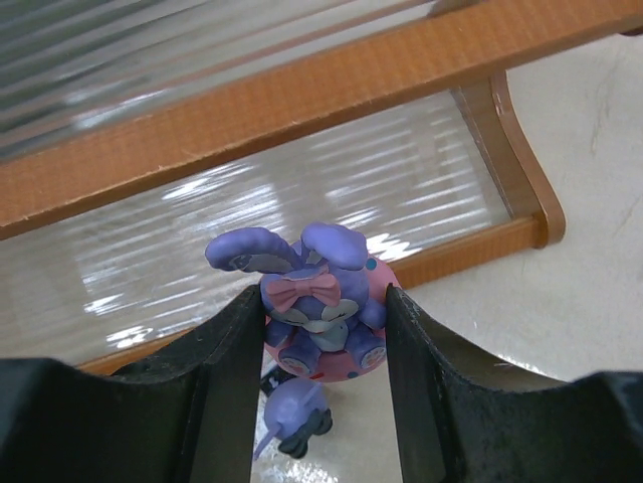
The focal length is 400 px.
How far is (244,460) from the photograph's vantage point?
104 millimetres

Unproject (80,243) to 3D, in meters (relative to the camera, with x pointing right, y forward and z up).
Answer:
(-0.183, 0.288, 0.003)

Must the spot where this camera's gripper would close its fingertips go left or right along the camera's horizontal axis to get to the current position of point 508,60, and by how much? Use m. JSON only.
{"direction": "right", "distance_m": 0.056}

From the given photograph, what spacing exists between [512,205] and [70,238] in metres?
0.31

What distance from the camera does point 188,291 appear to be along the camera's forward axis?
270 mm

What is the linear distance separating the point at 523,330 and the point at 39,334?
1.069ft

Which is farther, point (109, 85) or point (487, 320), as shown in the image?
point (109, 85)

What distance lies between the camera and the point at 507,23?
0.12 m

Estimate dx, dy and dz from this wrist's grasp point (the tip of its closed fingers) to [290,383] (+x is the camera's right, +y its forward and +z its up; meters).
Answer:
(-0.021, 0.075, -0.059)

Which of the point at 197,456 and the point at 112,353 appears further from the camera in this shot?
the point at 112,353

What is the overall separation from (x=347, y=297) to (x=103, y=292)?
0.23 metres

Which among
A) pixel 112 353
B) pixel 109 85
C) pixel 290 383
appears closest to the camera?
pixel 290 383

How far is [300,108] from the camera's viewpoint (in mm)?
118

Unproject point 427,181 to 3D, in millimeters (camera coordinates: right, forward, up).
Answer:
(68, 276, 46)

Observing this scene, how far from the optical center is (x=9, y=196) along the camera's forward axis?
0.12 m

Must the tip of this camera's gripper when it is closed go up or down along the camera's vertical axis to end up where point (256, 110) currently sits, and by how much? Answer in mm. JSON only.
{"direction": "up", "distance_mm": 59}

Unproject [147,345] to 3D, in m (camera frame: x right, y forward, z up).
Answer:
(-0.114, 0.244, -0.061)

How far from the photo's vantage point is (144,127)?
0.402 ft

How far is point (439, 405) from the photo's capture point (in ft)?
0.24

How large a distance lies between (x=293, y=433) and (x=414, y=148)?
0.20 metres

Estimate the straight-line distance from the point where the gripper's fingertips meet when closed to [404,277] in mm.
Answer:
105

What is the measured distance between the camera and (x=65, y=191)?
120mm

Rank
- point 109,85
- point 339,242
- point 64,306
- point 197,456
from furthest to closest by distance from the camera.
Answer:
point 109,85
point 64,306
point 339,242
point 197,456

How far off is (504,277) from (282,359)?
0.18 meters

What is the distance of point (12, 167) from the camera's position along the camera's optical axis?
123 mm

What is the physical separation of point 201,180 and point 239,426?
0.748ft

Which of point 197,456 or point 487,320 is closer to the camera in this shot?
point 197,456
